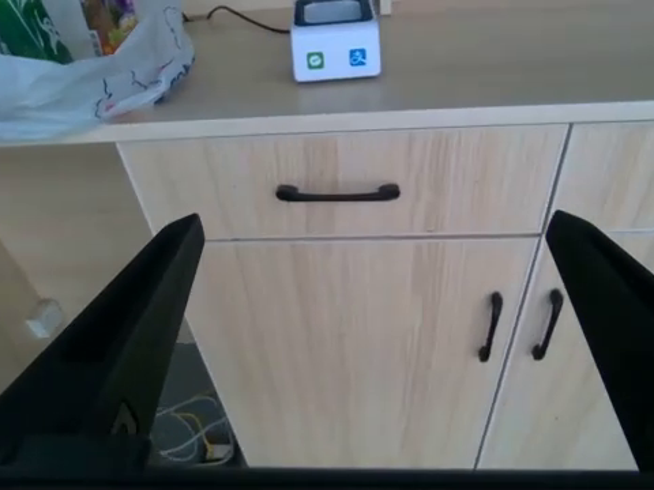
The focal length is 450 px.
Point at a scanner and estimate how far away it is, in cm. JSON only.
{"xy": [335, 40], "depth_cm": 46.0}
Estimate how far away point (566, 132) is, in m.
0.43
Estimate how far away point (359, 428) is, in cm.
78.0
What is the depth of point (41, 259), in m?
1.18
